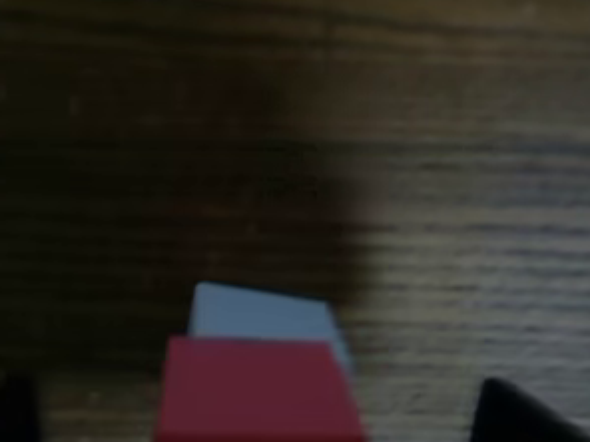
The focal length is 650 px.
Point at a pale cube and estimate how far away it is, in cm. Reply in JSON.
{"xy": [262, 313], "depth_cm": 11.8}
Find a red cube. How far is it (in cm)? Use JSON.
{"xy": [260, 437], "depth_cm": 7.1}
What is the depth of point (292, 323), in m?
0.117
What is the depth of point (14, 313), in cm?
12.4
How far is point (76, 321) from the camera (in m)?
0.125
